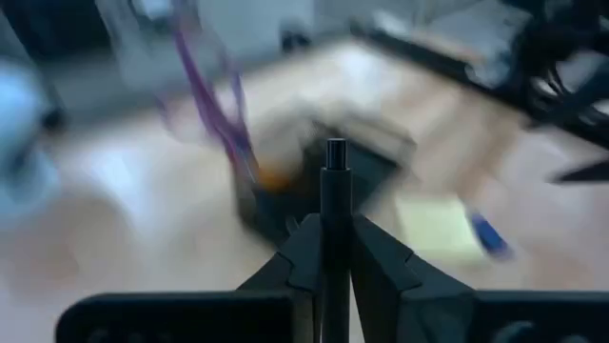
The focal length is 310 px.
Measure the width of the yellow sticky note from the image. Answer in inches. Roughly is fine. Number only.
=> 3
